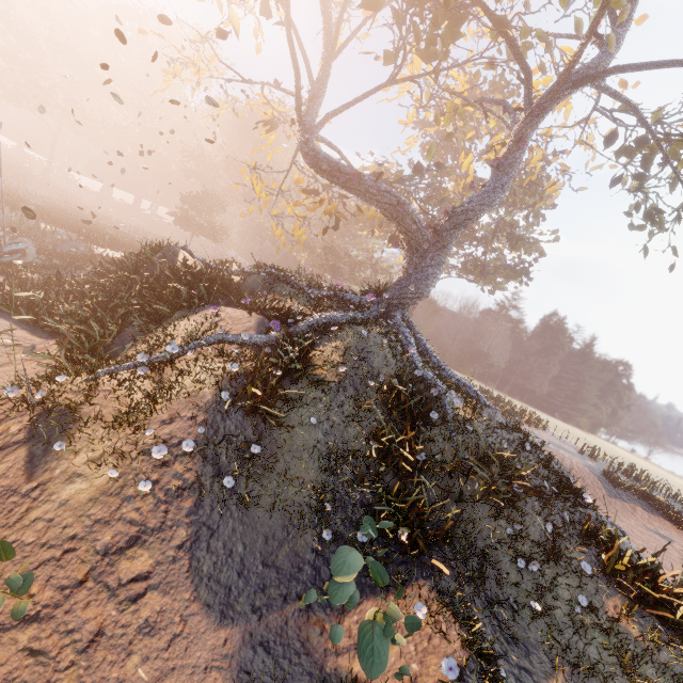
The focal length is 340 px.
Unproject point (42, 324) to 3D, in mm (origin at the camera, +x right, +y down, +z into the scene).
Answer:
(-10265, -567, 11711)

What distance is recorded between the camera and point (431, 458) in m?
8.91

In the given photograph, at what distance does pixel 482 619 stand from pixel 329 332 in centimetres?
857

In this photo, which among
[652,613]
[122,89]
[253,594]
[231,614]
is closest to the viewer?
[231,614]

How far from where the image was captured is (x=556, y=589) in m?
7.90

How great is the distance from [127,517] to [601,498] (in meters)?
25.8

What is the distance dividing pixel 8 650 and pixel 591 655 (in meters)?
9.97

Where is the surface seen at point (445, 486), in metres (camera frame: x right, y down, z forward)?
(2.55, 3.55, 8.38)

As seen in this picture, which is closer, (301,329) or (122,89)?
(301,329)

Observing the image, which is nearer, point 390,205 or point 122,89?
point 390,205

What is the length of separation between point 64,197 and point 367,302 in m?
58.4

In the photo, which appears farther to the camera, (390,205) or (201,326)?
(390,205)

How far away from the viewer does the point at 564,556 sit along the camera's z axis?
8.55m

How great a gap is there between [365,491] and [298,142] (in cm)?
1531

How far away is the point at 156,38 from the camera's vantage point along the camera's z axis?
56.2 metres

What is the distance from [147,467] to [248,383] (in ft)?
9.09

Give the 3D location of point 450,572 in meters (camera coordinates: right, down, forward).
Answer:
(2.31, 4.89, 7.23)

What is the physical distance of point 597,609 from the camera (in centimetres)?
774

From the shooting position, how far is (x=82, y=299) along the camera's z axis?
12.9 m

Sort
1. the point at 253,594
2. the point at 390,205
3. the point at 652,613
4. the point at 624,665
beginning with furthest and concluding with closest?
the point at 390,205
the point at 652,613
the point at 624,665
the point at 253,594

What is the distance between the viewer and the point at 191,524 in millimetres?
6387

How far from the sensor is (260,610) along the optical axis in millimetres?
6012

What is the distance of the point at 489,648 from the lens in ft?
19.4
